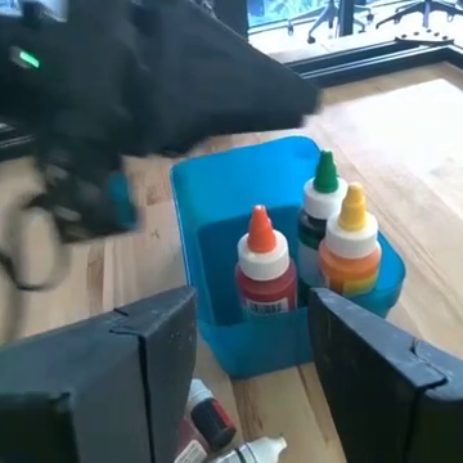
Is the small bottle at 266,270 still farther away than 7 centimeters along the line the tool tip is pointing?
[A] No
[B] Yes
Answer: B
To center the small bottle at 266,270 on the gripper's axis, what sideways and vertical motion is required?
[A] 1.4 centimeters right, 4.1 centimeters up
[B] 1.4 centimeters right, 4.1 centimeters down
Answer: B
